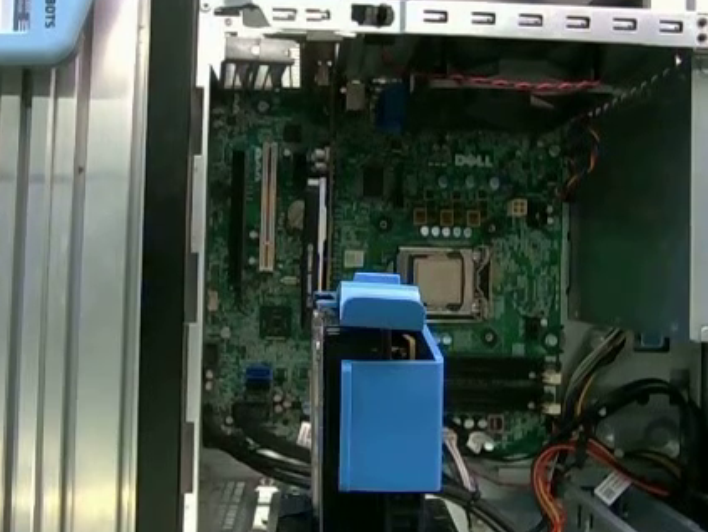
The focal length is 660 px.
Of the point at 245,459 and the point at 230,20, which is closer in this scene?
the point at 230,20

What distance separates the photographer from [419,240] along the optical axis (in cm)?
45.4

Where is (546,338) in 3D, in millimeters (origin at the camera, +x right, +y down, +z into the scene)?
(132, 50, 460)

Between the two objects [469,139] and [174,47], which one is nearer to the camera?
[174,47]

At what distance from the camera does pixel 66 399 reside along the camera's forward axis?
1.485 ft

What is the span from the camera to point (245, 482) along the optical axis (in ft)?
1.481

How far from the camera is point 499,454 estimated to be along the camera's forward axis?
455 mm

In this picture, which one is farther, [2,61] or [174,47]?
[2,61]

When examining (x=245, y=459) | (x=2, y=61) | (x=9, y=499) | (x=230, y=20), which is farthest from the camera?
(x=9, y=499)

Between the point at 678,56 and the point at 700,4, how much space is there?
0.693ft

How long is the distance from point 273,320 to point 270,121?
13.5 centimetres

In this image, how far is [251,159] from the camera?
446 mm

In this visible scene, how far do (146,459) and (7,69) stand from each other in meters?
0.318

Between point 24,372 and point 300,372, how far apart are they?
19.3 centimetres

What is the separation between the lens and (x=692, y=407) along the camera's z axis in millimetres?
473

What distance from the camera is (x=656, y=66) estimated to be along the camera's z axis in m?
0.341

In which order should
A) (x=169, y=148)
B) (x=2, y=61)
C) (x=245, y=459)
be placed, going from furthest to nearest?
1. (x=2, y=61)
2. (x=245, y=459)
3. (x=169, y=148)

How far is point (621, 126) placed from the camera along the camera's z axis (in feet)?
1.304

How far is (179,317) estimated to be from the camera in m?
0.289

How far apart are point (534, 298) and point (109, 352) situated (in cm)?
29.6

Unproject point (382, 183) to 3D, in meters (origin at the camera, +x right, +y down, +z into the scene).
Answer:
(0.019, -0.056, 0.452)

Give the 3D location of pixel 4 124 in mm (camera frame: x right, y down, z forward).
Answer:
(-246, -99, 451)

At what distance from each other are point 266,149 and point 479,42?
6.90 inches
